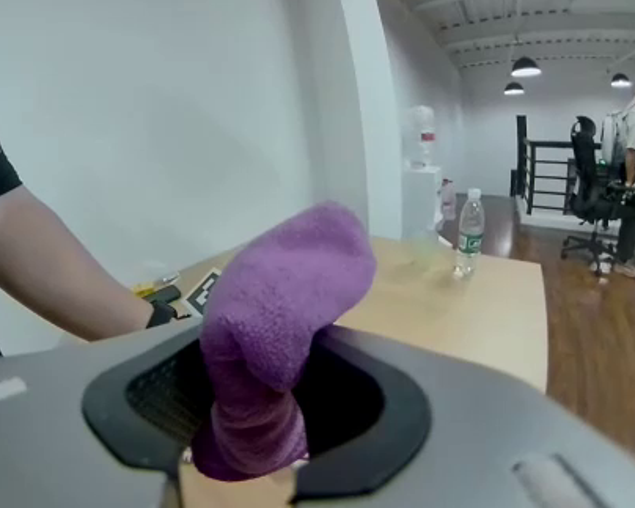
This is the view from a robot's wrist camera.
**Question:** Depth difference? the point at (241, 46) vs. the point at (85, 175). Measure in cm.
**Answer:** about 26 cm

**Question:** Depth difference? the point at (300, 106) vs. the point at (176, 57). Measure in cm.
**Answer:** about 52 cm

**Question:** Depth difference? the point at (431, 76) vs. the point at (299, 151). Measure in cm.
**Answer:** about 181 cm

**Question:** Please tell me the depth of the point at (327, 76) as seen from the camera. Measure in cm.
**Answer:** about 106 cm

